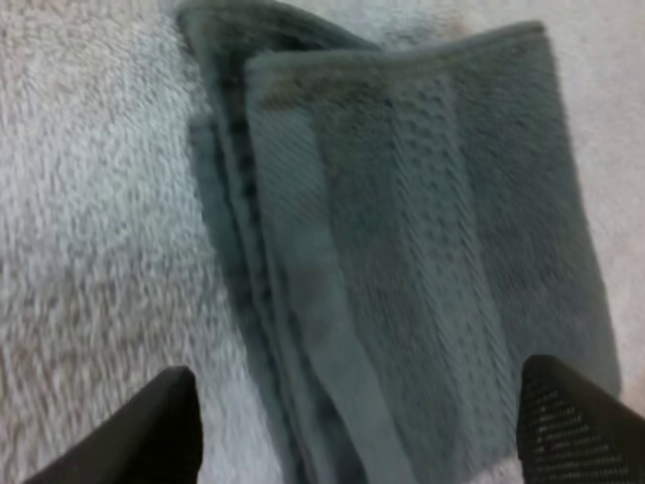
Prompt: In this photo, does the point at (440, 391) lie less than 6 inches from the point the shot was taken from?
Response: no

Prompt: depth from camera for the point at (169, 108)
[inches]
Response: I'd say 6.2 inches.

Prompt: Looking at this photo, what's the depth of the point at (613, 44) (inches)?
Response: The depth is 12.1 inches.

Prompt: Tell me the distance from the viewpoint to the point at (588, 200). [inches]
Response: Depth: 11.1 inches.

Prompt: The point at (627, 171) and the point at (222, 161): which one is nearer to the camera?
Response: The point at (222, 161).

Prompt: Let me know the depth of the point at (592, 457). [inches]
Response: I'd estimate 2.9 inches.

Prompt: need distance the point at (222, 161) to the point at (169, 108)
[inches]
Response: roughly 0.7 inches

